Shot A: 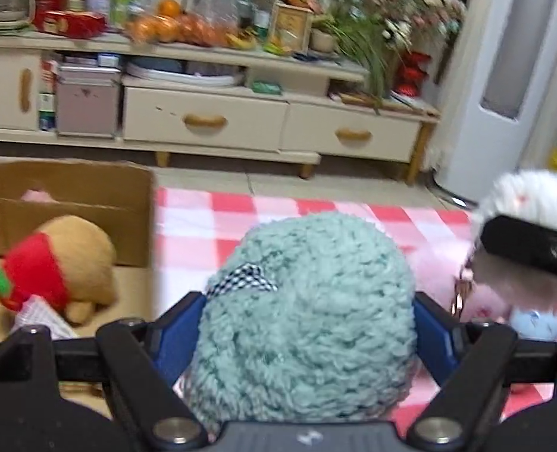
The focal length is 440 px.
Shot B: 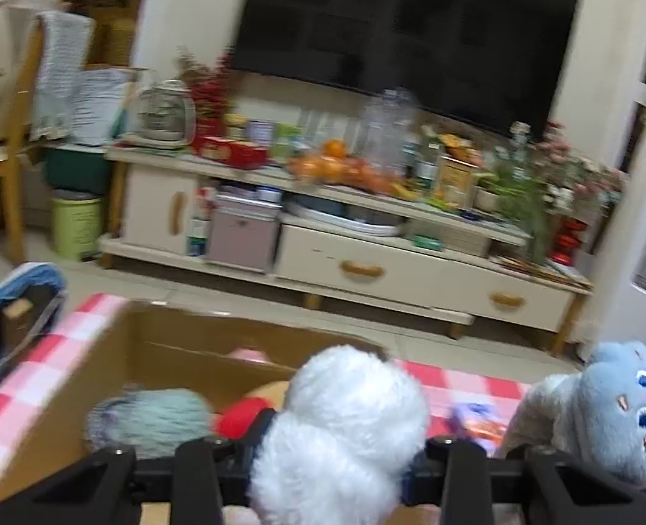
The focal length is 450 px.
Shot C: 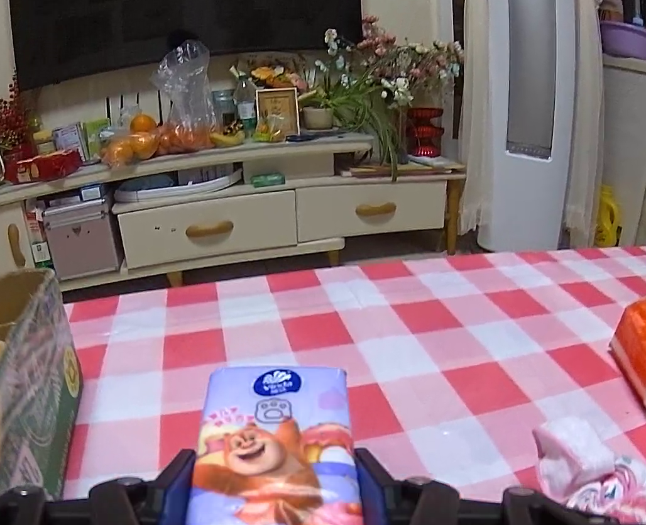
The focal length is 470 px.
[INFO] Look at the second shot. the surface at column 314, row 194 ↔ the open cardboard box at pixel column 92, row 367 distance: 1083 millimetres.
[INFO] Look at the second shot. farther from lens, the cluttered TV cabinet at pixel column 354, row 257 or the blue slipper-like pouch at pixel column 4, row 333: The cluttered TV cabinet.
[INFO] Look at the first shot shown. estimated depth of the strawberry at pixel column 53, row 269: 276 millimetres.
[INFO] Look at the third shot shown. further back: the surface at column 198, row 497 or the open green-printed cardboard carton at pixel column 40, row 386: The open green-printed cardboard carton at pixel column 40, row 386.
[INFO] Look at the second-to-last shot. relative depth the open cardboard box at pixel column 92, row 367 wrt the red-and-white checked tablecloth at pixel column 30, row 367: -91 millimetres.
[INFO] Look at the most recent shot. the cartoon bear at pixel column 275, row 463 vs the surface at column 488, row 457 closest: The cartoon bear at pixel column 275, row 463.
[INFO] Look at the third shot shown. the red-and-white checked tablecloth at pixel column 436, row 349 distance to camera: 370 millimetres.
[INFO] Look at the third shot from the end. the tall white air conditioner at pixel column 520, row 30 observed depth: 1273 millimetres.
